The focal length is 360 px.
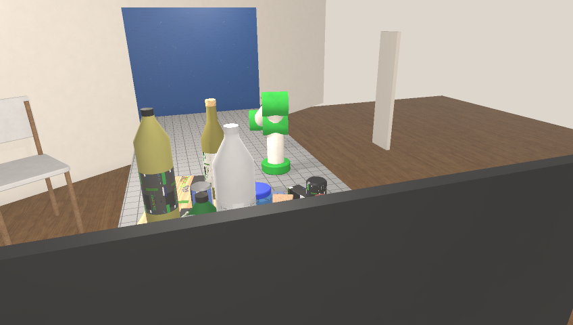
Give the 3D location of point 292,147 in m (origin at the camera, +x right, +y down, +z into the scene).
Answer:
(0.028, -0.063, 1.558)

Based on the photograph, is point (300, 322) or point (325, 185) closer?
point (300, 322)

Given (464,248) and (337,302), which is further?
(464,248)

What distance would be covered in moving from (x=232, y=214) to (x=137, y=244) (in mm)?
79

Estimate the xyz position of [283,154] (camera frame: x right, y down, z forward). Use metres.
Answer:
(-0.011, -0.030, 1.294)

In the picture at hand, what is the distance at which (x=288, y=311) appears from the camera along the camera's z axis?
363 mm

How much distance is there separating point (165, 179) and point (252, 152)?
0.616m

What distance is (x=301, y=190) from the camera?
1.080 metres

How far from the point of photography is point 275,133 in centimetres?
124.5

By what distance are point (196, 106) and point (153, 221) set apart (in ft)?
4.341

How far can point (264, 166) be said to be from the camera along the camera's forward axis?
1.287 metres

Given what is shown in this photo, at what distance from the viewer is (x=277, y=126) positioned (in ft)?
4.026

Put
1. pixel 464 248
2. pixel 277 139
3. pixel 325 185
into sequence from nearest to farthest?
pixel 464 248 < pixel 325 185 < pixel 277 139

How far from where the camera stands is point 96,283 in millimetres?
288

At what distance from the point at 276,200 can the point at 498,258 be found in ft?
2.178

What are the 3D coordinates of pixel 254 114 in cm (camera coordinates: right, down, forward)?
(-12.4, -18.7, 138.9)

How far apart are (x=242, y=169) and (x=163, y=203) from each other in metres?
0.325

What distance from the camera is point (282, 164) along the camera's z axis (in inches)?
50.64

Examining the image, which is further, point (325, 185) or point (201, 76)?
point (201, 76)

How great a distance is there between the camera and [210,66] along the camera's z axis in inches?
83.10

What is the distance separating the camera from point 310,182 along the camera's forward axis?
2.949 ft

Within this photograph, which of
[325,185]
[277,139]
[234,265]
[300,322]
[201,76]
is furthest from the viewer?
[201,76]

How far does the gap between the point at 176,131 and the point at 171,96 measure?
384mm
